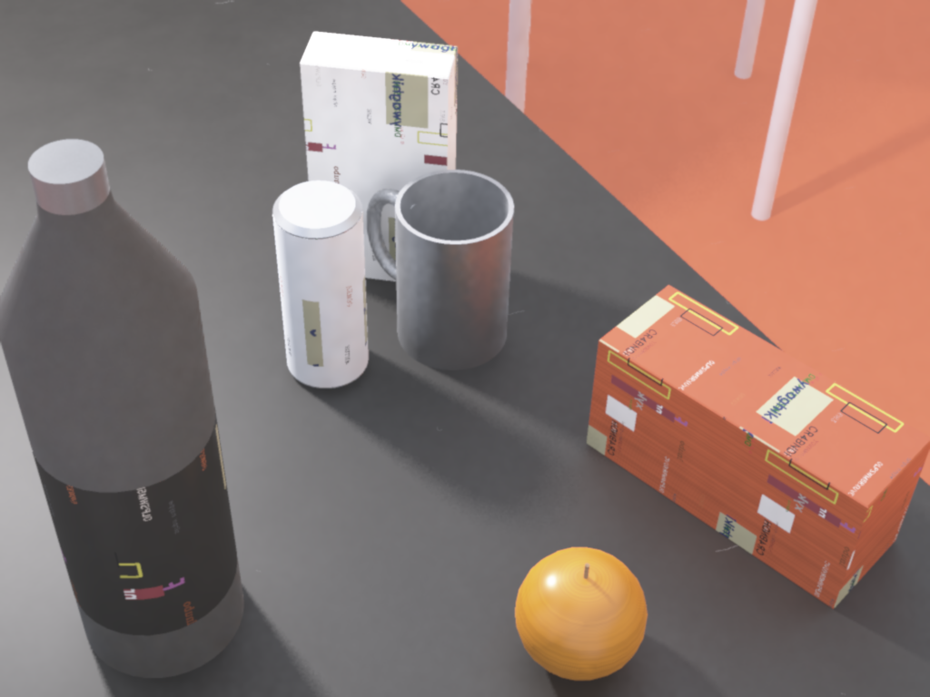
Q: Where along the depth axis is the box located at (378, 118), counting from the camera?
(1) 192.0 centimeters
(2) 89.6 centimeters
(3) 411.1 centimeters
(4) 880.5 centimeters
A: (2) 89.6 centimeters
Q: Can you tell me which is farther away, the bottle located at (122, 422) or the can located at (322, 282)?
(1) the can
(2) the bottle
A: (1) the can
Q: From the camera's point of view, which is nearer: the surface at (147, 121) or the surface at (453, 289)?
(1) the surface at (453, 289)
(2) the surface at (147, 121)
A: (1) the surface at (453, 289)
